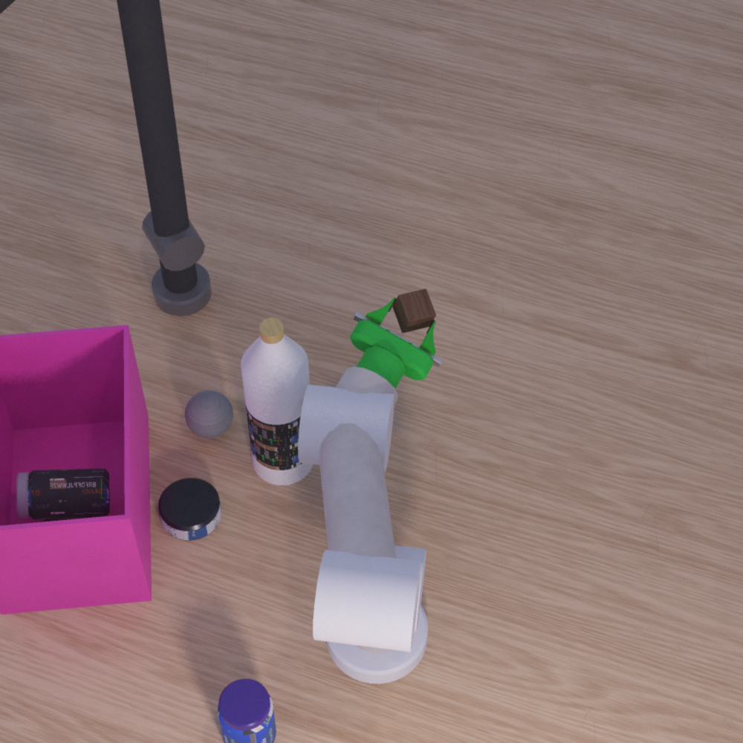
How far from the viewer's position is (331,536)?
170.0cm

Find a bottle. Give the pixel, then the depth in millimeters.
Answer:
(275, 403), 1892 millimeters

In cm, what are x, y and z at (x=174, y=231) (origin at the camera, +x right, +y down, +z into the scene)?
(-28.5, -20.2, 210.2)

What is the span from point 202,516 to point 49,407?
28.4cm

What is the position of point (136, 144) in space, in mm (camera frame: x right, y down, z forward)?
(-396, -382, 2449)

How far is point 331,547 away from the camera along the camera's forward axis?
5.541ft

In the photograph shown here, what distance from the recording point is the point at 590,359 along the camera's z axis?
2.19m

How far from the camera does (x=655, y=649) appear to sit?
6.276ft

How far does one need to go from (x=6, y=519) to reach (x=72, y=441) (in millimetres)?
160

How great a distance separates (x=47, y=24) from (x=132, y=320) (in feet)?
2.33

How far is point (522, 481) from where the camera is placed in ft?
6.77

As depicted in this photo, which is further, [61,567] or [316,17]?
[316,17]

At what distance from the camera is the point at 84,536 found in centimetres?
179.7

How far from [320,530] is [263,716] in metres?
0.34

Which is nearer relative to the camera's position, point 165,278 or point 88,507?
point 88,507

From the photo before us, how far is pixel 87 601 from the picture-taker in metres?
1.94

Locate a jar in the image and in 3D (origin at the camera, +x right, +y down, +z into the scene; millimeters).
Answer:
[63,493], at (-411, 163, 1942)

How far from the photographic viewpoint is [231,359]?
7.177ft

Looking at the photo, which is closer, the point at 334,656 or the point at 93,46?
the point at 334,656
